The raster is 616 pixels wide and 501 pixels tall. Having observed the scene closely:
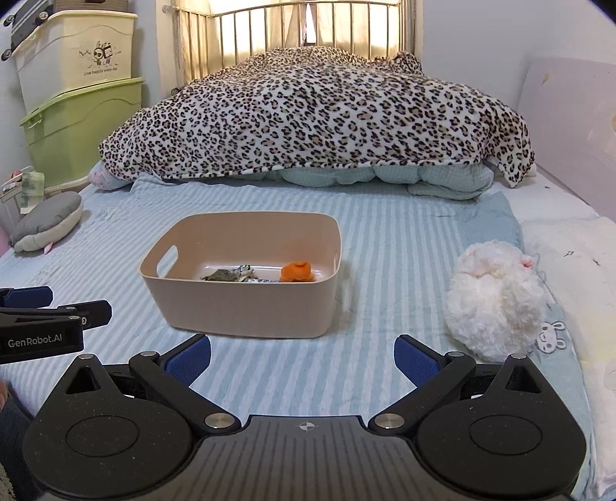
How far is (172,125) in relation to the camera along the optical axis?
0.83 metres

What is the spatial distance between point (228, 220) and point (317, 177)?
1.379 feet

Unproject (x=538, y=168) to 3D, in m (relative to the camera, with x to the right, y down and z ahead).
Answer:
(0.928, -0.409, 0.817)

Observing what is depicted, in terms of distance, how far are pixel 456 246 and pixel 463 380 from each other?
24.02 inches

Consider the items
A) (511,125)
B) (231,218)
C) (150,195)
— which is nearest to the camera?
(231,218)

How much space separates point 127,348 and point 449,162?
85.4 cm

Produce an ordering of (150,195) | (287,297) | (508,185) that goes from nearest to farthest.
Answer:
(287,297) < (508,185) < (150,195)

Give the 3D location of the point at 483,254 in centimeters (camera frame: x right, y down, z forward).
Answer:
(27.6, -2.5, 38.8)

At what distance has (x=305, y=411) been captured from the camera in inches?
12.59

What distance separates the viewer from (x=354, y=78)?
0.71 metres

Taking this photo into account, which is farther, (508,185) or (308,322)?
(508,185)

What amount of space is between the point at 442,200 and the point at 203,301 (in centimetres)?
74.7

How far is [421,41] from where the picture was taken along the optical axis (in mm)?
976

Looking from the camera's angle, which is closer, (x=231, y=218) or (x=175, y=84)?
(x=231, y=218)

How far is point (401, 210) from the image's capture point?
0.72 m

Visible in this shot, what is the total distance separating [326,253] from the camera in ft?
1.69

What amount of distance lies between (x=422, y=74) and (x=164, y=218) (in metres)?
1.27

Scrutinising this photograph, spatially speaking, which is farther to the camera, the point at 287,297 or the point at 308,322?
the point at 308,322

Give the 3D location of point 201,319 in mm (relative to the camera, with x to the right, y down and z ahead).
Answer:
(-152, 71, 396)

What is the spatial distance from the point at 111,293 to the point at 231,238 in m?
0.28

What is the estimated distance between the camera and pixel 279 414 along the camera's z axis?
0.32m

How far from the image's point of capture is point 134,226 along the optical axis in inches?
27.28

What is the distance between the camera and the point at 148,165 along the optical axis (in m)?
0.88
